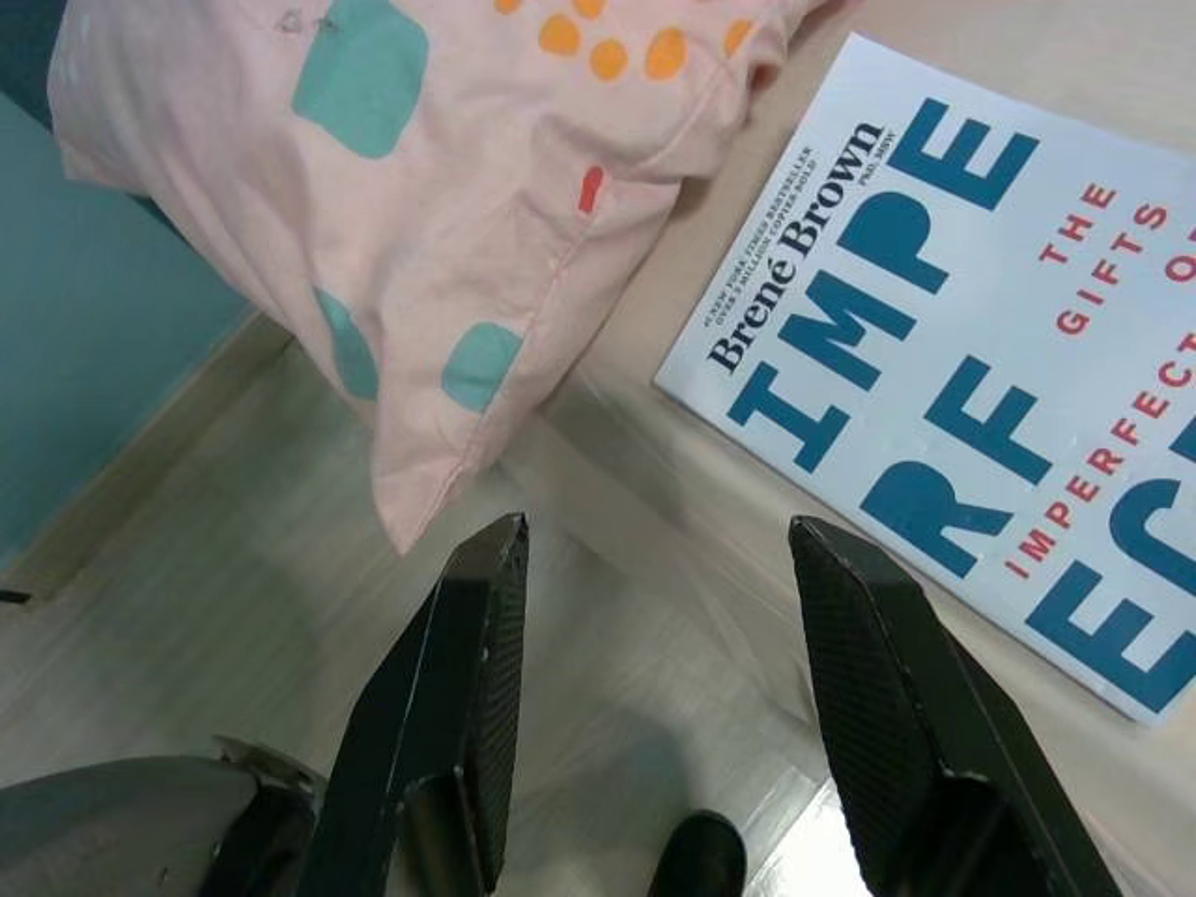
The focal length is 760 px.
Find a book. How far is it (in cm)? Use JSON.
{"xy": [940, 326], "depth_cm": 25.3}
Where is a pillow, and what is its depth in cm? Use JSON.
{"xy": [434, 182], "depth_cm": 25.9}
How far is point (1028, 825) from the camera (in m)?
0.064
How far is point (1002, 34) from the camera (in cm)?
32.5
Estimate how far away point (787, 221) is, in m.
0.283
